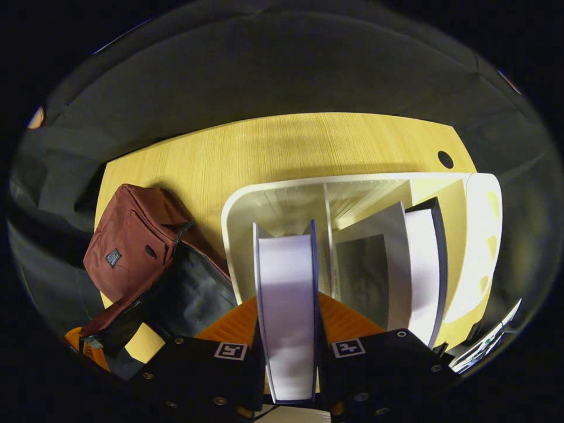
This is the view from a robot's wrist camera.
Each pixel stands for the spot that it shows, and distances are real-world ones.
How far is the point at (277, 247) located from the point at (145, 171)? 44.6 cm
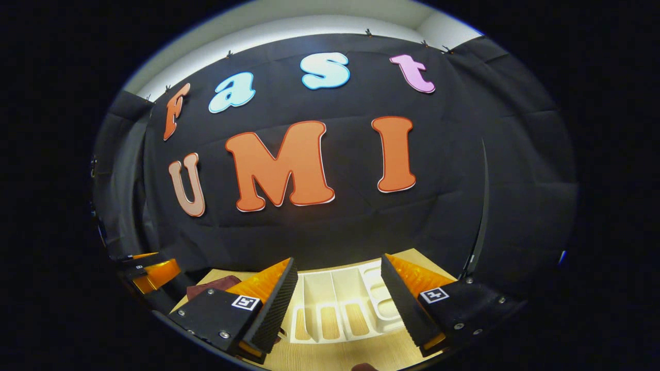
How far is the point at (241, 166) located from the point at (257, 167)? 6.1 cm
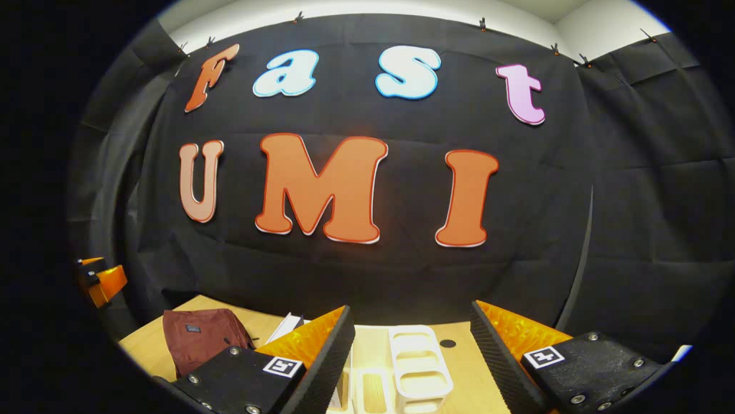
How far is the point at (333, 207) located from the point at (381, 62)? 50.6 cm
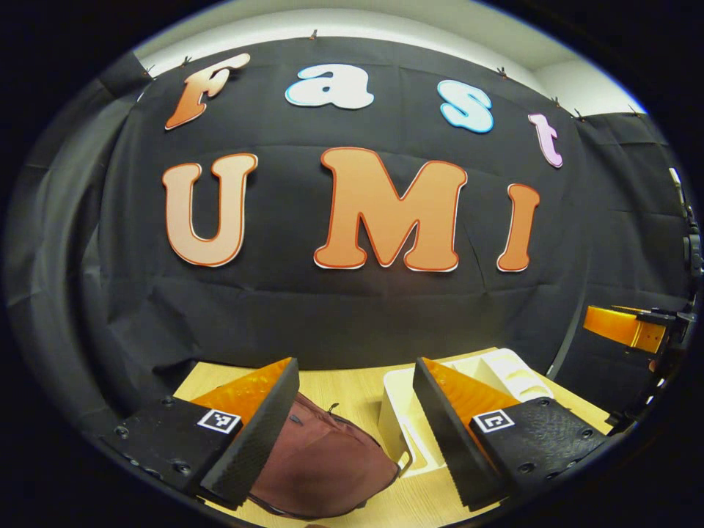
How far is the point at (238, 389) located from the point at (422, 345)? 63.4 cm
